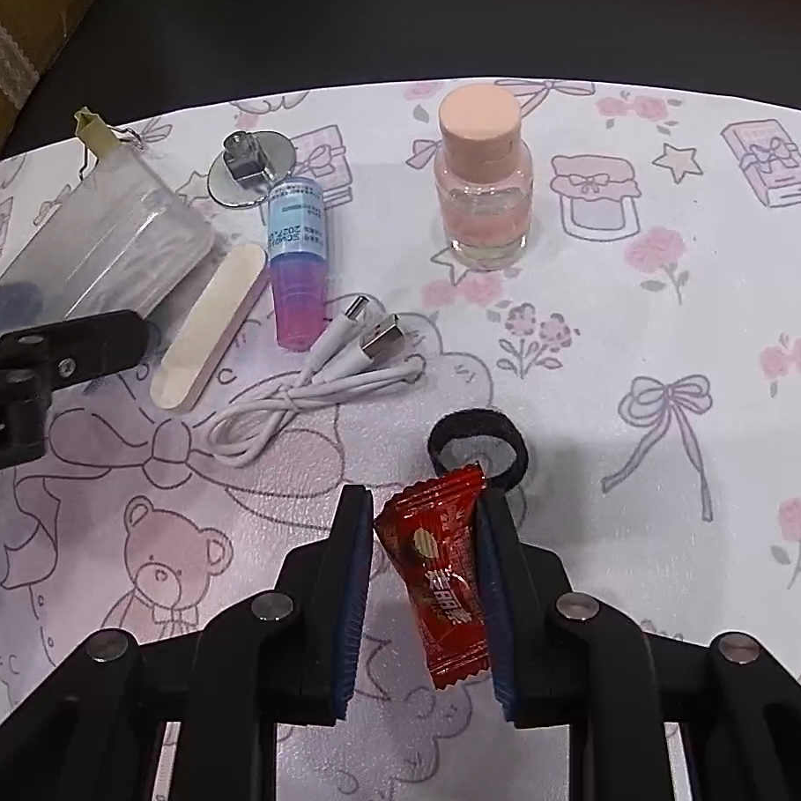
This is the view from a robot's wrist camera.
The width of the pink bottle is 26 mm.
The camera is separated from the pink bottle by 125 mm.
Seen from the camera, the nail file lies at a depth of 168 mm.
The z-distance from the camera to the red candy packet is 114 mm.
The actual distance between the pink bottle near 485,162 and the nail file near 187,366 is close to 113 mm.
